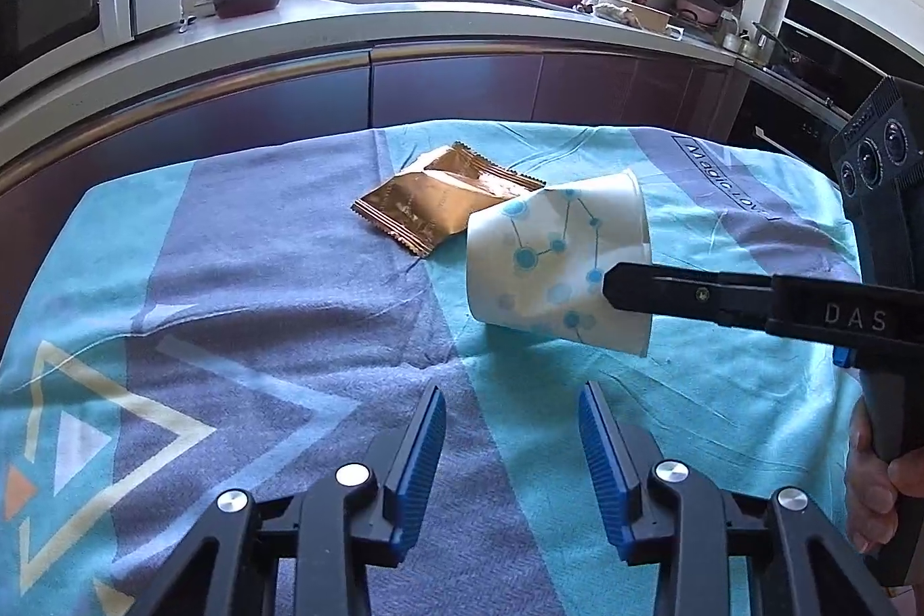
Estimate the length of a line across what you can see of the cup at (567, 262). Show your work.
Real size ≈ 7.6 cm
Endpoints: (466, 262), (649, 262)
Size in the image = 649 − 466 = 183 px
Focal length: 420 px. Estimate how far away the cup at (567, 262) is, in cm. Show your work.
Distance = focal length × real size ÷ size in the image = 420 × 7.6 ÷ 183 = 17.4 cm
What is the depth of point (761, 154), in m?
0.517
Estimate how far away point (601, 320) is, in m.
0.166
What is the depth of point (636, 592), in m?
0.120
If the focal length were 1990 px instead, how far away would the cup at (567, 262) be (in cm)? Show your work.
Distance = focal length × real size ÷ size in the image = 1990 × 7.6 ÷ 183 = 82.6 cm
